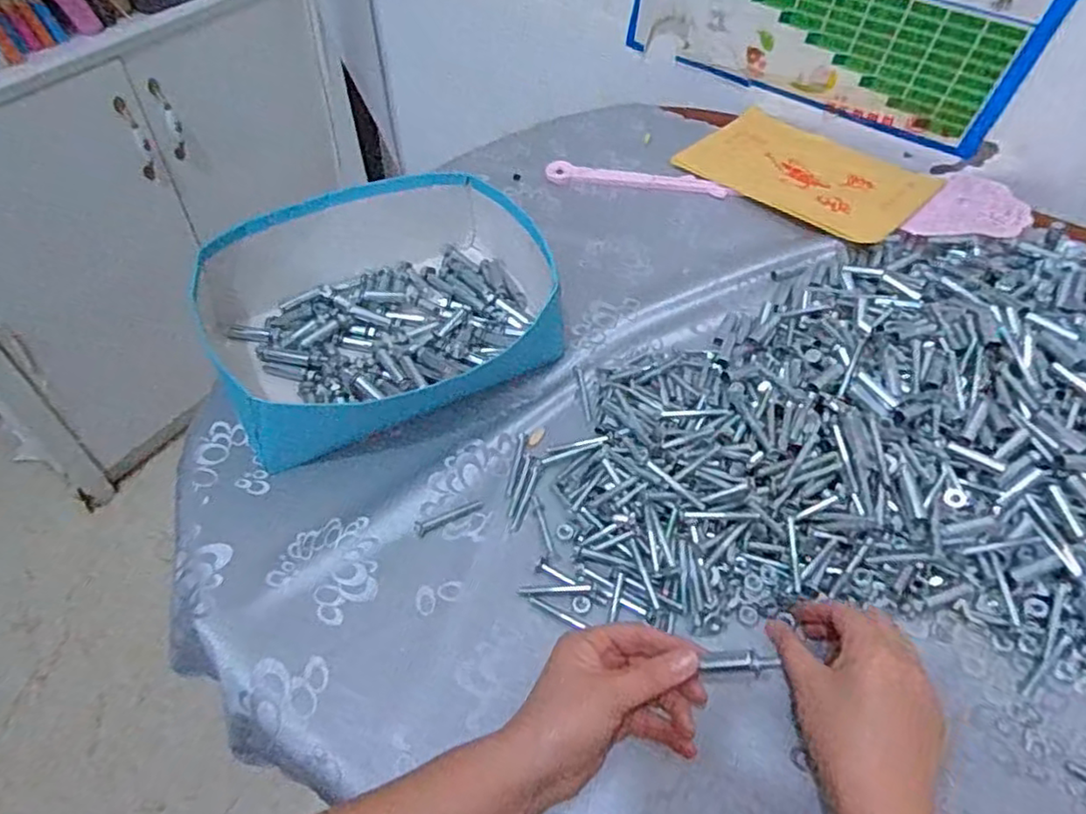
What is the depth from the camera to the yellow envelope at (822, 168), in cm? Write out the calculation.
Edge pixels: (670, 161), (943, 183)
Actual size parallel to the image plane ≈ 33.2 cm
Apparent size = sqrt((943 - 670)^2 + (183 - 161)^2) = 274 px
Focal length ≈ 660 px
Depth = focal length * actual size / apparent size = 660 * 33.2 / 274 = 80.0 cm
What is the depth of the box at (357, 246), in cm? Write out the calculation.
Edge pixels: (212, 369), (541, 234)
Actual size parallel to the image plane ≈ 33.0 cm
Apparent size = sqrt((541 - 212)^2 + (369 - 234)^2) = 356 px
Depth = focal length * actual size / apparent size = 660 * 33.0 / 356 = 61.2 cm
